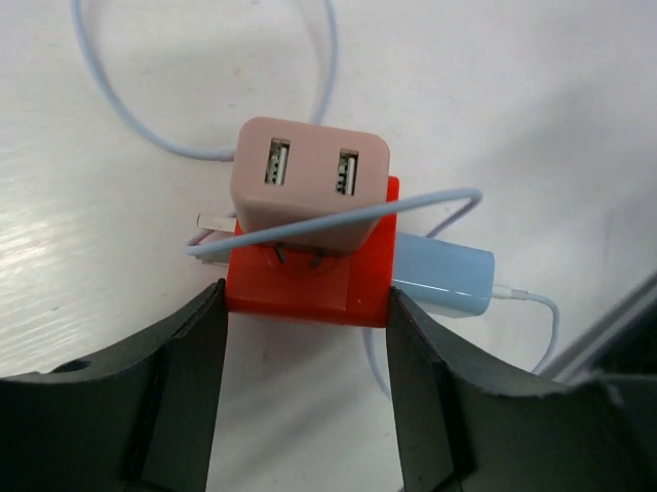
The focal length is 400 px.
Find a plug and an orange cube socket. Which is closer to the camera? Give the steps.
Plug: pixel (298, 171), depth ≈ 10.2 cm
Orange cube socket: pixel (345, 289), depth ≈ 14.3 cm
Compare the depths: 10.2 < 14.3
Closer to the camera: plug
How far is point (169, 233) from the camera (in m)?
0.19
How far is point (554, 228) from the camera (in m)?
0.31
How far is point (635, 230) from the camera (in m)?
0.36
